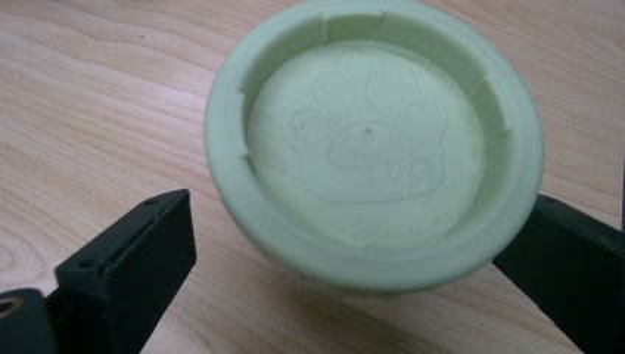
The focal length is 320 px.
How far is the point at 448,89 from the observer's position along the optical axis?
0.088 meters

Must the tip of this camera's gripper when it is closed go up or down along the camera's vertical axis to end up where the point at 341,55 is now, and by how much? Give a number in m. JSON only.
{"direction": "up", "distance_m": 0.043}

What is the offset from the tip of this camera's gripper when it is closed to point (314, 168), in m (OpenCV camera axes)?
(-0.008, -0.010, -0.034)

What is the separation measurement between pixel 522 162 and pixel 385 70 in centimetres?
4.2

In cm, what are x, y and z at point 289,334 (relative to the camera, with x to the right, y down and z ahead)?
(-0.8, 6.0, 12.3)

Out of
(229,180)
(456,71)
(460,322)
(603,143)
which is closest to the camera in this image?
(229,180)

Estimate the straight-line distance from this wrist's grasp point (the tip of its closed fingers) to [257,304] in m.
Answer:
0.053

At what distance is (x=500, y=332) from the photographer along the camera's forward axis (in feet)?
0.414

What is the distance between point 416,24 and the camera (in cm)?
8.7

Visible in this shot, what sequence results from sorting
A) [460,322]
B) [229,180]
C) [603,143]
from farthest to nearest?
[603,143]
[460,322]
[229,180]

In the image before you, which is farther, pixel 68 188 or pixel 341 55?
pixel 68 188

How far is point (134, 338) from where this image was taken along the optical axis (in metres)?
0.064

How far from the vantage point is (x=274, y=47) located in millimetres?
83

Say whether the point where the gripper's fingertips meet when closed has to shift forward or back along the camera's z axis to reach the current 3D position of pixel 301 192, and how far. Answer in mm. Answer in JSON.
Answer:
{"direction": "back", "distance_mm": 36}

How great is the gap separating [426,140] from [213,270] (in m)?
0.097

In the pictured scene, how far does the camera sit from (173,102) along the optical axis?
0.159m

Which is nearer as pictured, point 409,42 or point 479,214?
point 479,214

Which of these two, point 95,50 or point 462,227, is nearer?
point 462,227

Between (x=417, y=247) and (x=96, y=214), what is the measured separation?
0.135 metres

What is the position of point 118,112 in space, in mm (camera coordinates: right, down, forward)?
(-94, -32, 156)

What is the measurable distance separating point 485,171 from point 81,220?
0.153 meters

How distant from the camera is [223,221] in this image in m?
0.138

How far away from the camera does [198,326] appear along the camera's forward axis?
0.122 meters

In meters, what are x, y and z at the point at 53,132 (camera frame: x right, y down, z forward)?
(-0.122, -0.022, 0.150)

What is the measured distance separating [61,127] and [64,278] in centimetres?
13.0

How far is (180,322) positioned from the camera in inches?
4.82

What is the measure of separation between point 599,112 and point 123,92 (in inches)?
9.76
